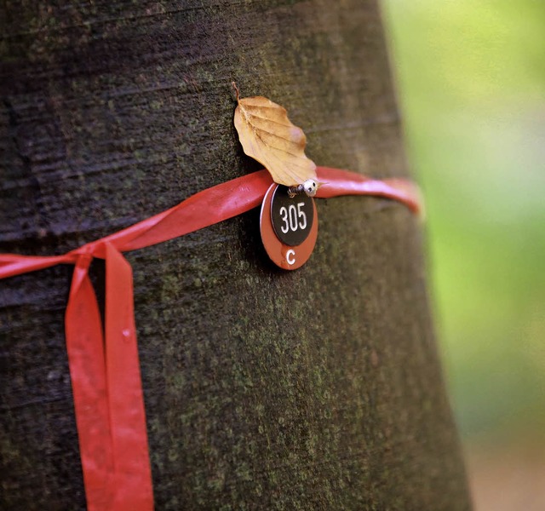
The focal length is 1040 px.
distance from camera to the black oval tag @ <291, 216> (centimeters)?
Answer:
I'd say 61.4 cm.
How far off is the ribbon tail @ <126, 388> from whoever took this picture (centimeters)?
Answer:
Looks like 58.4 cm.
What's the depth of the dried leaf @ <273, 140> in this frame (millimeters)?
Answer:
The dried leaf @ <273, 140> sits about 611 mm away.
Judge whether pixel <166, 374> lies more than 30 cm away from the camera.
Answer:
Yes
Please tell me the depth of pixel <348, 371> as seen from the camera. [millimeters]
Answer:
The depth is 647 mm.
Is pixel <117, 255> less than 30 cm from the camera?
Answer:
No
